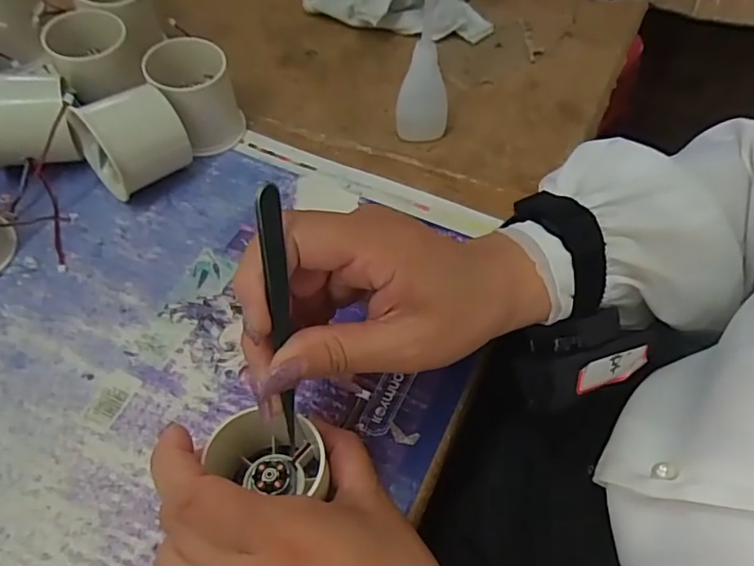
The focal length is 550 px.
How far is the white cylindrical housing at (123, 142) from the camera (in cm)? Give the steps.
Edges: (71, 108), (125, 202)
True size ~ 6.7 cm
Size in pixels = sqrt((125 - 71)**2 + (202 - 108)**2) = 108 px
Depth = focal length * true size / size in pixels = 550 * 6.7 / 108 = 34.1 cm
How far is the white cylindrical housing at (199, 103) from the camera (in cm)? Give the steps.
Edges: (167, 39), (235, 145)
True size ~ 8.4 cm
Size in pixels = sqrt((235 - 167)**2 + (145 - 39)**2) = 126 px
Depth = focal length * true size / size in pixels = 550 * 8.4 / 126 = 36.7 cm
